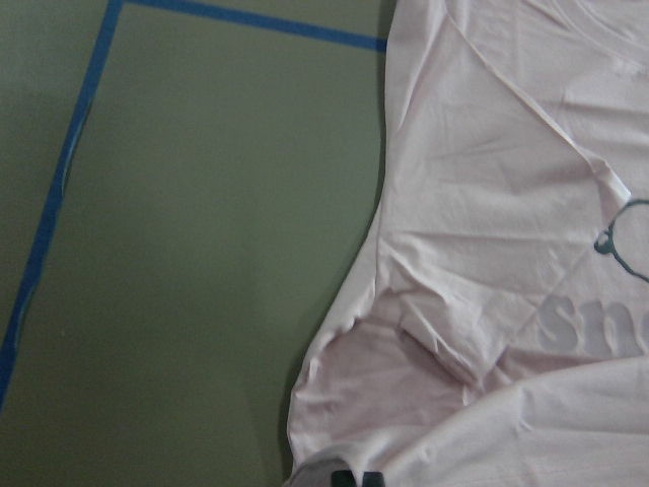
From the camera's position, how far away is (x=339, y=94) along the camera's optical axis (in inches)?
12.49

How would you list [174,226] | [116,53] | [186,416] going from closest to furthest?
[186,416]
[174,226]
[116,53]

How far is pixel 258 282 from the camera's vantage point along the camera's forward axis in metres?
0.285

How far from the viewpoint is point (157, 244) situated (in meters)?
0.287

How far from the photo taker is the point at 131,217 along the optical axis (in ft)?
0.950

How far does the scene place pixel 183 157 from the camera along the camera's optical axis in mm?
301

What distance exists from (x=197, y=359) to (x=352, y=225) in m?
0.122

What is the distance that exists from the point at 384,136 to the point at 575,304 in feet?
0.525

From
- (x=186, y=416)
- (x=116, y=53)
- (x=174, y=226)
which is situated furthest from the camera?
(x=116, y=53)

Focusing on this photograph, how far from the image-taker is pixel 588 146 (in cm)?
31.8

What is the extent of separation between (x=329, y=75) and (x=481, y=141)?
4.37 inches

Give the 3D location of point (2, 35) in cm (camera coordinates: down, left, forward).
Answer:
(-14.2, 21.7, 31.4)

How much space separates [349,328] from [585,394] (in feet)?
0.472

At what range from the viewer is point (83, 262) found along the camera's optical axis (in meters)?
0.282

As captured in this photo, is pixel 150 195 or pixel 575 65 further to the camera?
pixel 575 65

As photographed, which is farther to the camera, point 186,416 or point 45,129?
point 45,129

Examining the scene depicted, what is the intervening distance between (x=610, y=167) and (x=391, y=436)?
9.19 inches

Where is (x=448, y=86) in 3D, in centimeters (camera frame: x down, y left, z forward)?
(-10.8, -8.4, 32.0)

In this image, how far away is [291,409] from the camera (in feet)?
0.877

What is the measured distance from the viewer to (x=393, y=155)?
12.07 inches

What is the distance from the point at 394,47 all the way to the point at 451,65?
41mm

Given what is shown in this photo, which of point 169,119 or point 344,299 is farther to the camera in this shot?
point 169,119

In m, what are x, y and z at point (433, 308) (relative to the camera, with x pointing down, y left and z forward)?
(0.037, -0.065, 0.281)
